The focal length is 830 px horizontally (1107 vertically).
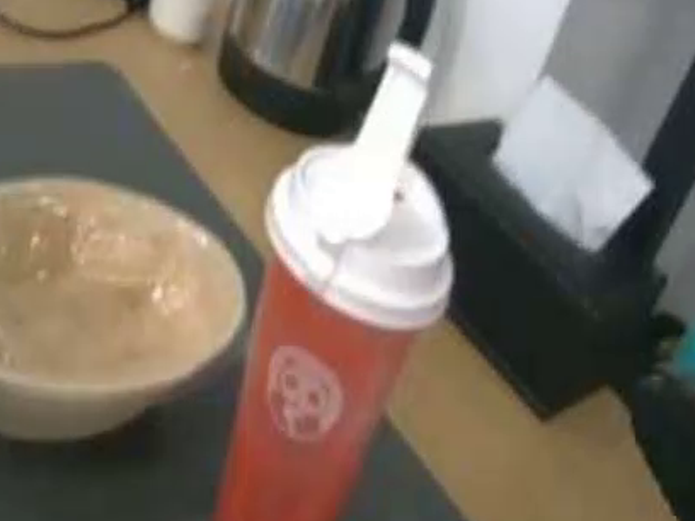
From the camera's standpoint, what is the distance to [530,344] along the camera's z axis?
0.701m

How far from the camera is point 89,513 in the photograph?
45.1 cm

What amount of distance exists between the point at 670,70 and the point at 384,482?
527 millimetres

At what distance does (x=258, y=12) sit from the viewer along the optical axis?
0.844 m

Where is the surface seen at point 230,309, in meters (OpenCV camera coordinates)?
(-0.074, 0.023, 0.514)

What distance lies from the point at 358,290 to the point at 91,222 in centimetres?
24.7

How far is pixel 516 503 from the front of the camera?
0.620 metres

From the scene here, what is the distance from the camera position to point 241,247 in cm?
68.8

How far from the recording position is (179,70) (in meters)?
0.867

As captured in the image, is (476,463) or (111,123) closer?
(476,463)

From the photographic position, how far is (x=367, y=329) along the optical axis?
0.365m

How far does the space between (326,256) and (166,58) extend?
0.573 metres

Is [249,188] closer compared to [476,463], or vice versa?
[476,463]

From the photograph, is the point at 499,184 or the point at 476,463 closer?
the point at 476,463

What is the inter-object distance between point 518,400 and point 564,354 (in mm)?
50

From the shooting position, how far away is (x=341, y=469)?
410 mm

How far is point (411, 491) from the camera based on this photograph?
22.72 inches

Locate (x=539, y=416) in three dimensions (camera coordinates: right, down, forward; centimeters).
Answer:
(15.5, 9.8, 70.7)

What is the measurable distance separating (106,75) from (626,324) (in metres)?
0.500

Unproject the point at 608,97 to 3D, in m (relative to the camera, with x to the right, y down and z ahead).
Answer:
(0.258, -0.121, 0.883)

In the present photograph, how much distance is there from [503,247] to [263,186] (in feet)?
0.732
